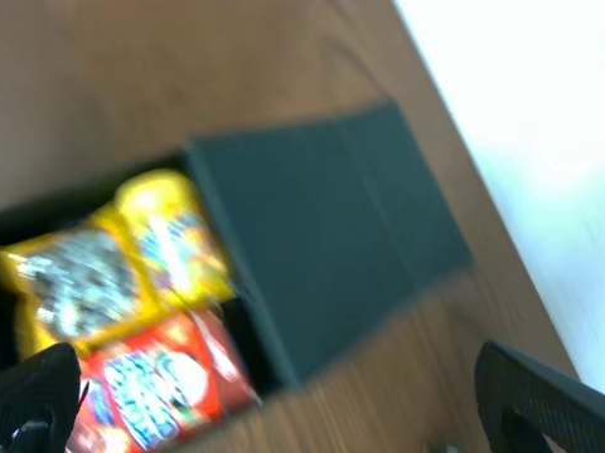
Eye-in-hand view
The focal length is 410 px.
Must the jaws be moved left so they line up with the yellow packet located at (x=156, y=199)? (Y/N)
Y
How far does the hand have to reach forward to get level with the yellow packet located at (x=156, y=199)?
20.8 cm
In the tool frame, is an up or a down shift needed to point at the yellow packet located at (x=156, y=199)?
down
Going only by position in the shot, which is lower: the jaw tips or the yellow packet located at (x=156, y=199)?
the jaw tips
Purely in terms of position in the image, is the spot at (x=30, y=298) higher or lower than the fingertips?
higher
